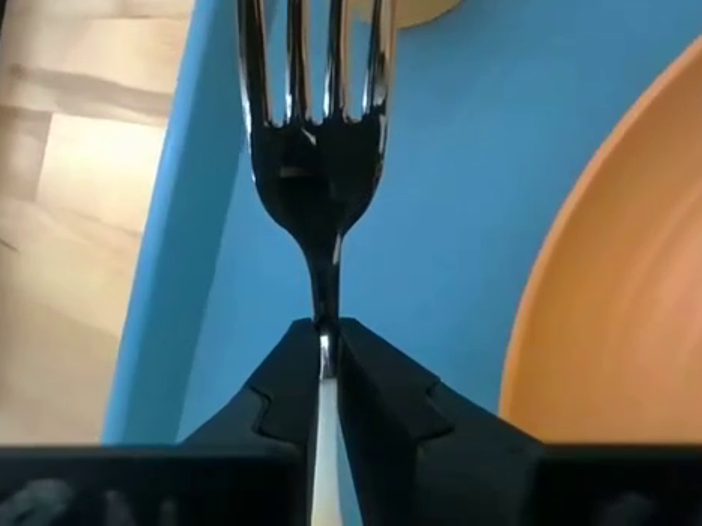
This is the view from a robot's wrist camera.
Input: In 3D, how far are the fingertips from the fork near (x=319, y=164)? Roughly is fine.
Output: Distance is 4 centimeters.
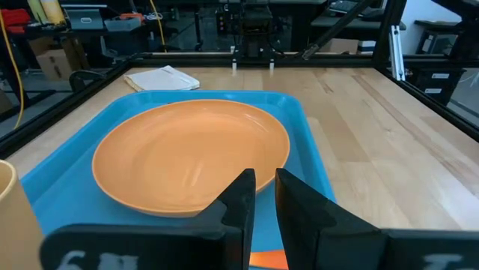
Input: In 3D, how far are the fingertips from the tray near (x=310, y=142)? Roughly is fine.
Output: Distance is 24 centimeters.
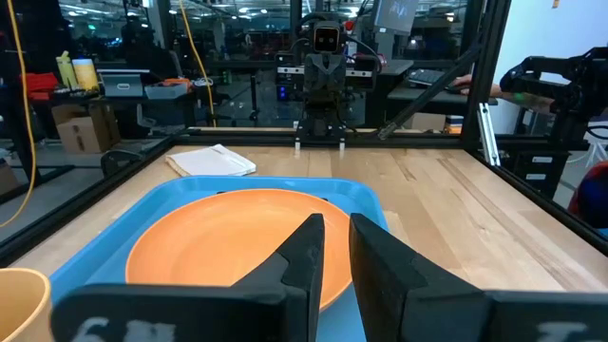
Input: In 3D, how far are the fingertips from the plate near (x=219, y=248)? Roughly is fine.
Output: Distance is 31 centimeters.
